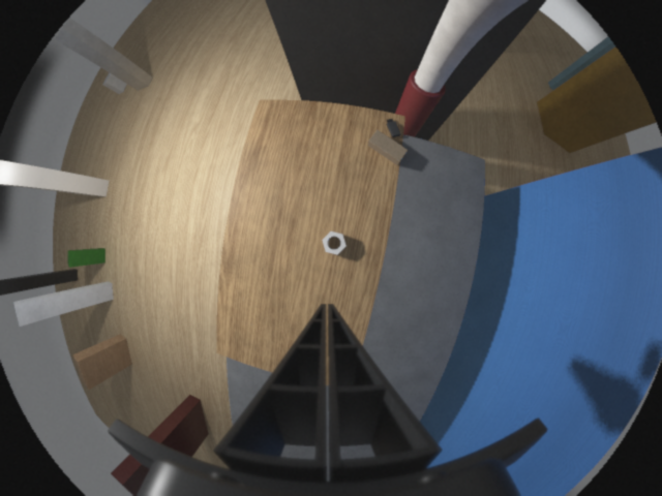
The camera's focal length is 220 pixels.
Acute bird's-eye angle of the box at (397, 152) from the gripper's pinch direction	35 deg
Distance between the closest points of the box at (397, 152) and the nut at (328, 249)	17.6 cm
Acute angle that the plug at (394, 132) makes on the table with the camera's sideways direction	73 deg
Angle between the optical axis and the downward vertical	5 deg
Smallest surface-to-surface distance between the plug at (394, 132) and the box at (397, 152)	1.6 cm
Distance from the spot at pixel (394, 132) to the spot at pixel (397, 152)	5.4 cm
